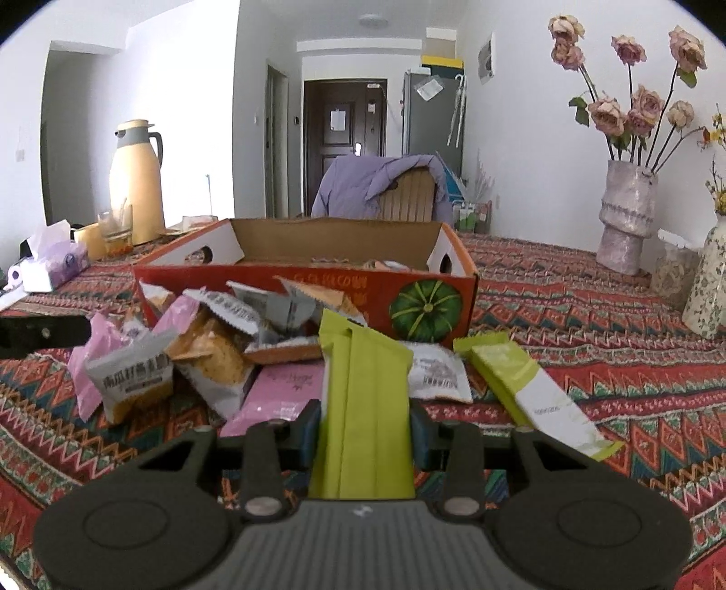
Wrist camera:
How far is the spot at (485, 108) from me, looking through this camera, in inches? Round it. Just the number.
76
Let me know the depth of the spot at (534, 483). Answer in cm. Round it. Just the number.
6
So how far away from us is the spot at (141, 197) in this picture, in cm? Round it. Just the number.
62
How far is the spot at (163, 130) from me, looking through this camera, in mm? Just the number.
2286
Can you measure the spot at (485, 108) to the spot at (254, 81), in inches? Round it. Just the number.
86
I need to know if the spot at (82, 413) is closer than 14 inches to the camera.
yes
